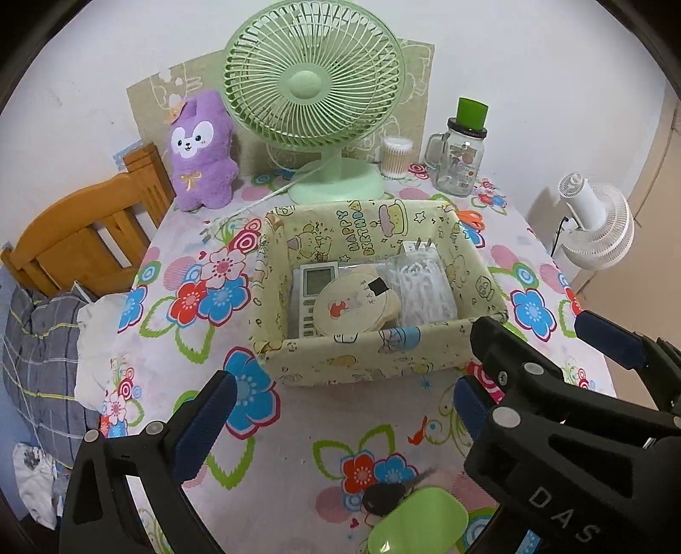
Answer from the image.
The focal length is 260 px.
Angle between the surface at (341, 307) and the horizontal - 23°
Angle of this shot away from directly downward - 39°
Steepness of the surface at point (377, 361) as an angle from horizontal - 87°
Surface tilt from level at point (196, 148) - 61°
